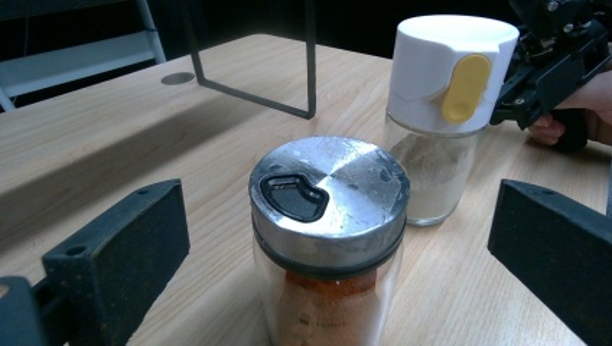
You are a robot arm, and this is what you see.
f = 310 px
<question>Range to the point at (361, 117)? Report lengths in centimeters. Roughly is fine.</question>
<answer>approx. 24 cm</answer>
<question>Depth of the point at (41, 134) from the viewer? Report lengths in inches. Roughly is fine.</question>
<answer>approx. 9 in</answer>
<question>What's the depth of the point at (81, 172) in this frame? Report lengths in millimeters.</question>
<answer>approx. 196 mm</answer>
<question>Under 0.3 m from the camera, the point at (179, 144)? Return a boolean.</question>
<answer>true</answer>
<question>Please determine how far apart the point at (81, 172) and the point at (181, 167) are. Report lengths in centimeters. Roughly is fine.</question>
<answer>approx. 6 cm</answer>
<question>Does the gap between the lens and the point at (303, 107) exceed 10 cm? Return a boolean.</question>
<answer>true</answer>
